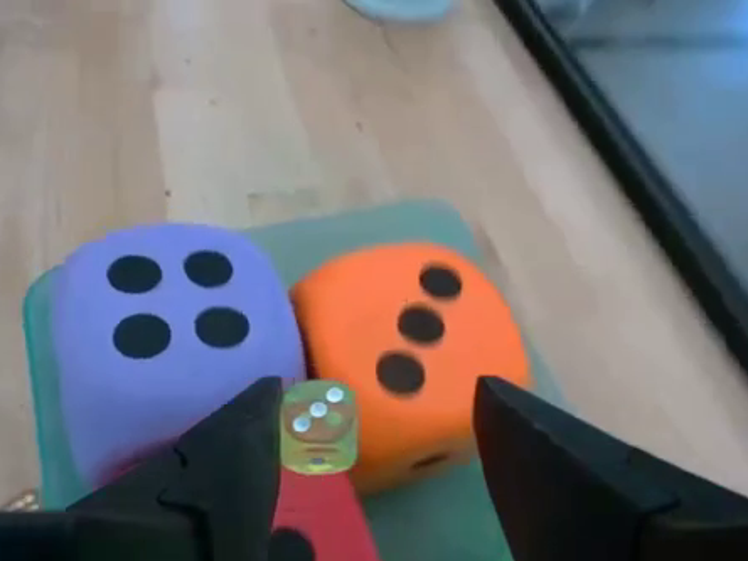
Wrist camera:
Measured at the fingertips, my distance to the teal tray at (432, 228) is 14.6 cm.
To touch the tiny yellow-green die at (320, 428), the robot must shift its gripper 1.1 cm left, 0.3 cm down and 0.6 cm back.
